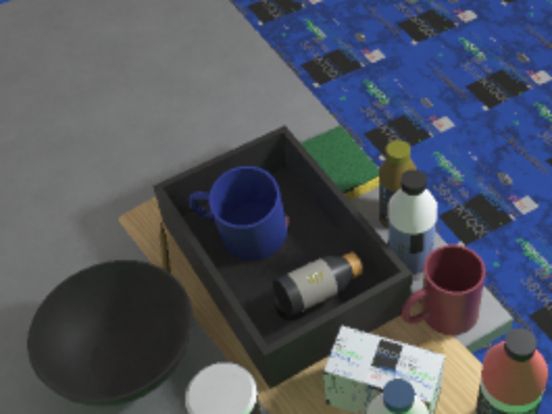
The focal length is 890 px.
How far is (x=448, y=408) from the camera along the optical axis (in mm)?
1021

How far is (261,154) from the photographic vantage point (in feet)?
4.037

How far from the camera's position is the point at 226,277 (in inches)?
45.69

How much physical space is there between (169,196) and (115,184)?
13.0 cm

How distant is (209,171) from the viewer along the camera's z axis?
47.20 inches

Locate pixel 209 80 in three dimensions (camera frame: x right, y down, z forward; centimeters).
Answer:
(-10.6, -20.2, 141.5)

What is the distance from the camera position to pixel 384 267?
43.30 inches

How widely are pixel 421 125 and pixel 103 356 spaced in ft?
4.833

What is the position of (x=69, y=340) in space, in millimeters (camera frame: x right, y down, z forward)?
(-247, 159, 1101)

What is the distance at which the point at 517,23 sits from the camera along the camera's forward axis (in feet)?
8.623

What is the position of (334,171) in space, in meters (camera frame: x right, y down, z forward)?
(0.081, -0.049, 1.231)

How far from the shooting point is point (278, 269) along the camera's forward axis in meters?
1.162

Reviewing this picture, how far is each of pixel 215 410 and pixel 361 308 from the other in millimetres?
218

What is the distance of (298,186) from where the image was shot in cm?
125.1

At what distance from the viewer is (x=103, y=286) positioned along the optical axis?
112.0cm
